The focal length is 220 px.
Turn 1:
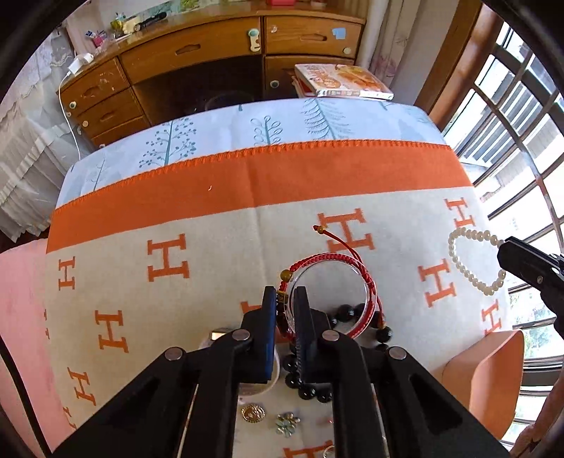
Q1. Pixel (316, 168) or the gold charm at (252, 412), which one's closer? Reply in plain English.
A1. Depth-wise, of the gold charm at (252, 412) and pixel (316, 168), the nearer is the gold charm at (252, 412).

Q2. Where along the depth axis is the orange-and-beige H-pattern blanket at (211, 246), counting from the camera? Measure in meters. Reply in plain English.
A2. Looking through the camera, the orange-and-beige H-pattern blanket at (211, 246) is about 0.190 m away.

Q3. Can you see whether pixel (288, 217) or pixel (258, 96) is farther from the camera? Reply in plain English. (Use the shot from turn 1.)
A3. Depth comparison of pixel (288, 217) and pixel (258, 96): the farther is pixel (258, 96).

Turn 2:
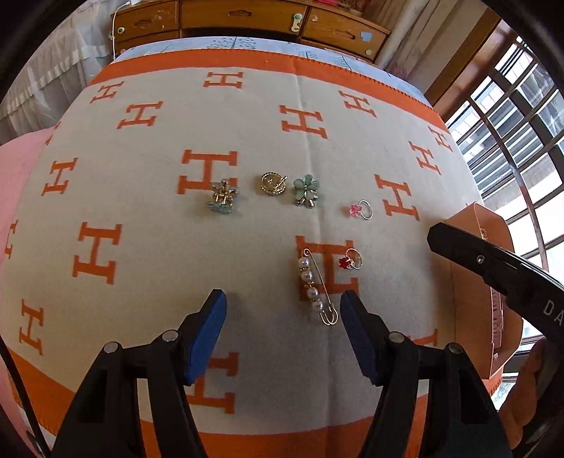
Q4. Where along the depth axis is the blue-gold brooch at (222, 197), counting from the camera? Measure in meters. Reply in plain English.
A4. The camera depth at the blue-gold brooch at (222, 197) is 0.136 m.

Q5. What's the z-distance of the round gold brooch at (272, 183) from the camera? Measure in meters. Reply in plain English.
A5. The camera sees the round gold brooch at (272, 183) at a depth of 0.158 m.

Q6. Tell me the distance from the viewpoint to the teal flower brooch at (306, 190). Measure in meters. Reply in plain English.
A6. The z-distance from the camera to the teal flower brooch at (306, 190) is 0.159 m.

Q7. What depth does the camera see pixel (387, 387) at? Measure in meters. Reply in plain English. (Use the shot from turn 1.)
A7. As far as I can tell, pixel (387, 387) is 0.055 m from the camera.

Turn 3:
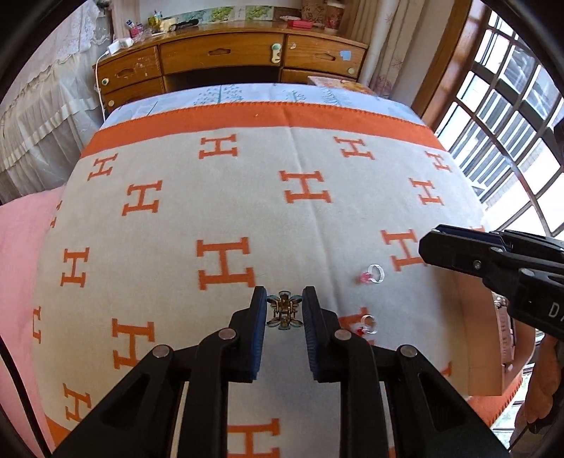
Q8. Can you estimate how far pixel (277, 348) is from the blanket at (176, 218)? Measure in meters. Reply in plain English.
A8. The straight-line distance between the blanket at (176, 218) and pixel (277, 348) is 0.142 m.

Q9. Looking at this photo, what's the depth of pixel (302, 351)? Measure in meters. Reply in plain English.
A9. From where the picture was taken, pixel (302, 351) is about 0.144 m away.

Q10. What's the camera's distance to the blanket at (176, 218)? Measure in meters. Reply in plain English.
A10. From where the picture was taken, the blanket at (176, 218) is about 0.185 m away.

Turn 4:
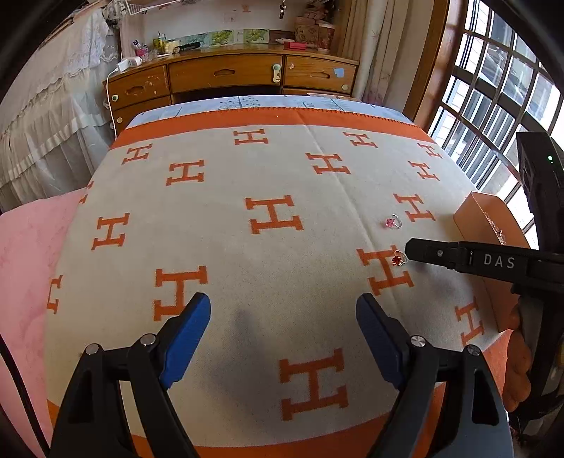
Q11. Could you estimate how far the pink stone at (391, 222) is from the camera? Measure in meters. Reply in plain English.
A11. The pink stone at (391, 222) has a depth from the camera of 0.202 m.

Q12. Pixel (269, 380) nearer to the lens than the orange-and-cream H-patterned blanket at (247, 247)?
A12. Yes.

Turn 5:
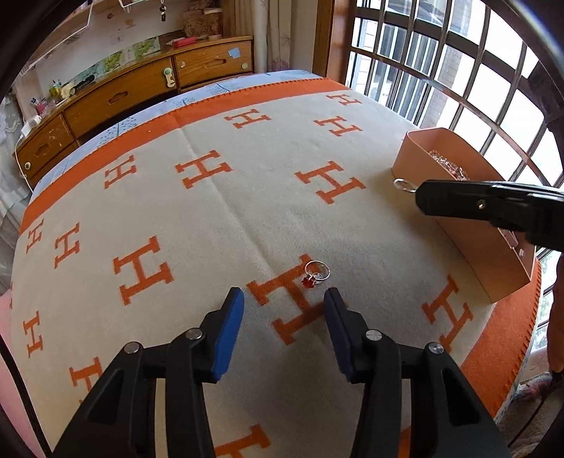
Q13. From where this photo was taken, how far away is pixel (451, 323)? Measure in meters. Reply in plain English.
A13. Along the camera's viewing axis, pixel (451, 323) is 0.114 m out.

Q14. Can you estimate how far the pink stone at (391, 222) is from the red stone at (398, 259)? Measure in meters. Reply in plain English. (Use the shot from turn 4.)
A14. Taking depth into account, the red stone at (398, 259) and the pink stone at (391, 222) are 0.043 m apart.

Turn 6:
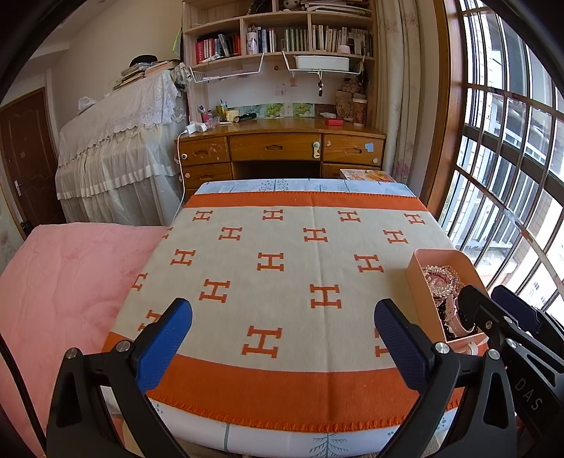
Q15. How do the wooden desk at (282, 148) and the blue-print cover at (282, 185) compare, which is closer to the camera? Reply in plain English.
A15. The nearer to the camera, of the wooden desk at (282, 148) and the blue-print cover at (282, 185), is the blue-print cover.

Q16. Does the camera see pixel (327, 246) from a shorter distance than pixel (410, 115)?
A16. Yes.

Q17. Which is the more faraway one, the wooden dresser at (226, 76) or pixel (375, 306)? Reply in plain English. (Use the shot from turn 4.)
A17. Between the wooden dresser at (226, 76) and pixel (375, 306), the one lying at greater depth is the wooden dresser at (226, 76).

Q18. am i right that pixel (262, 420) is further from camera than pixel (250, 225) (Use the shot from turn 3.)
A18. No.

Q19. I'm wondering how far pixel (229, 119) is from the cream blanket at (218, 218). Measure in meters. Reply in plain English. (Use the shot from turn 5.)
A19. Pixel (229, 119) lies at a distance from the cream blanket at (218, 218) of about 0.162 m.

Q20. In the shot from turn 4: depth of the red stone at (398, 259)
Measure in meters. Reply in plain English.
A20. The distance from the camera to the red stone at (398, 259) is 0.179 m.

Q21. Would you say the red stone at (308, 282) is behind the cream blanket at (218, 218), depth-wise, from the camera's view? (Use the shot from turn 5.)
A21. No.

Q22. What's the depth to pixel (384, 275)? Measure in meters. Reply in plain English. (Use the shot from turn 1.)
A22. Measured from the camera, pixel (384, 275) is 0.183 m away.

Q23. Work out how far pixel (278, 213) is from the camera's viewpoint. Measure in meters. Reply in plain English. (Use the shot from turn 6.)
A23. The depth of pixel (278, 213) is 0.494 m.

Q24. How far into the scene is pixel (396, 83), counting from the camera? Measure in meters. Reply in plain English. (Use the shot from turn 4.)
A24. Relative to the camera, pixel (396, 83) sits at a depth of 0.682 m.

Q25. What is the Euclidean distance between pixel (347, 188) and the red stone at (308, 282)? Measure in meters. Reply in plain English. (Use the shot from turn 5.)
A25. The estimated distance from the red stone at (308, 282) to pixel (347, 188) is 0.097 m.

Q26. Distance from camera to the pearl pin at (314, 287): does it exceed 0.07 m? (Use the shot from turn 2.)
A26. Yes.

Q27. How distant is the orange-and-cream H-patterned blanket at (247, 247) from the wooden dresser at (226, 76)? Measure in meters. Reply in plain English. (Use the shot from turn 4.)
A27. Measured point to point, the wooden dresser at (226, 76) and the orange-and-cream H-patterned blanket at (247, 247) are 0.889 m apart.

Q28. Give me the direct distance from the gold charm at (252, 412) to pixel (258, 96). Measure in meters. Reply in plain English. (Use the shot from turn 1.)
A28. The distance separating the gold charm at (252, 412) and pixel (258, 96) is roughly 0.940 m.

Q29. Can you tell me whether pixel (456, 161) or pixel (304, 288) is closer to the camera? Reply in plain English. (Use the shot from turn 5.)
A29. Of pixel (304, 288) and pixel (456, 161), the one nearer the lens is pixel (304, 288).

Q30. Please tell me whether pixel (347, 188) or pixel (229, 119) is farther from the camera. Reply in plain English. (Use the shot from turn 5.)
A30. Measured from the camera, the farther of pixel (347, 188) and pixel (229, 119) is pixel (229, 119).

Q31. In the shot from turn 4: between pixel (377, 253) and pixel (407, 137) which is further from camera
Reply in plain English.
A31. Looking at pixel (377, 253) and pixel (407, 137), the one further back is pixel (407, 137).

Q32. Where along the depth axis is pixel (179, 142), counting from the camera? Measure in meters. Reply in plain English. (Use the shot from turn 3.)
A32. The image puts pixel (179, 142) at a depth of 0.235 m.

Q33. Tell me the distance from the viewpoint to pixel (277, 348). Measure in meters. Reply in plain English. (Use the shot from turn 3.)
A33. The camera is separated from pixel (277, 348) by 0.144 m.

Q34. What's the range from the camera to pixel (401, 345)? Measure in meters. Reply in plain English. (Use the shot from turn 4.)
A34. From the lens, pixel (401, 345) is about 0.070 m away.

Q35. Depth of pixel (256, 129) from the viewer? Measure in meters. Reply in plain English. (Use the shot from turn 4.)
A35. Along the camera's viewing axis, pixel (256, 129) is 0.293 m out.

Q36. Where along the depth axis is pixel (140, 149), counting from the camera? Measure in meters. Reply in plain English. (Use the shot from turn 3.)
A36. The z-distance from the camera to pixel (140, 149) is 0.226 m.

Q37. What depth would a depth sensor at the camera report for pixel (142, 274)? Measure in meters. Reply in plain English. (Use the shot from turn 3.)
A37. The distance between the lens and pixel (142, 274) is 0.157 m.

